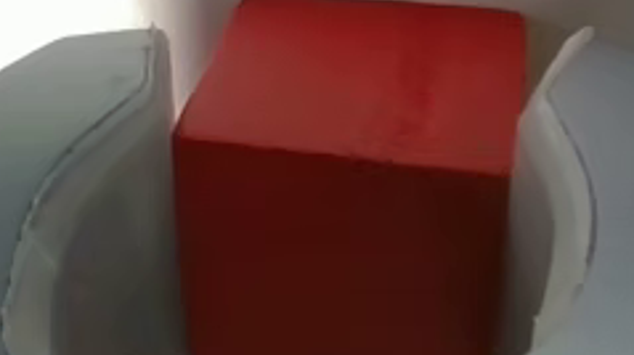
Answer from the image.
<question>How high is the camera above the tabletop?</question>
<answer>0.134 m</answer>
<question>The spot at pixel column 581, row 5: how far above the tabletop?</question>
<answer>0.000 m</answer>
